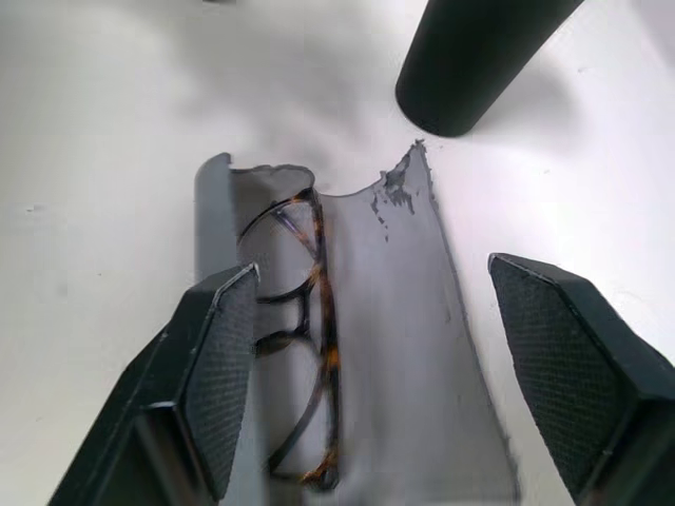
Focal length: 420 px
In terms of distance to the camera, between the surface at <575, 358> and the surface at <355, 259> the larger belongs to the surface at <355, 259>.
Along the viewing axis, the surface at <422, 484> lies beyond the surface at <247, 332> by 6.5 centimeters.
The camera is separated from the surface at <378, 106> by 25.2 centimeters.
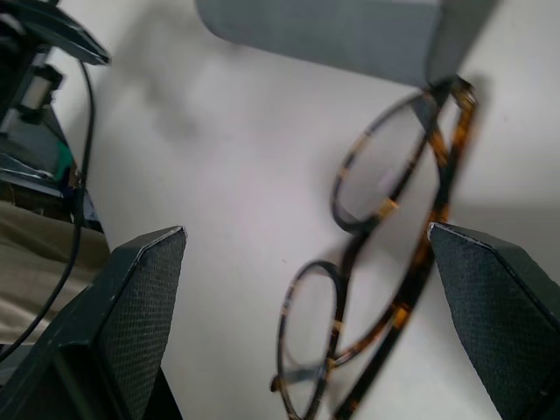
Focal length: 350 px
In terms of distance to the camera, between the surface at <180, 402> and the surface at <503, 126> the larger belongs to the surface at <180, 402>.
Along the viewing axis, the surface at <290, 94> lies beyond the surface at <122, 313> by 9.6 centimeters.
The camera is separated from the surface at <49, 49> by 19.6 centimeters.
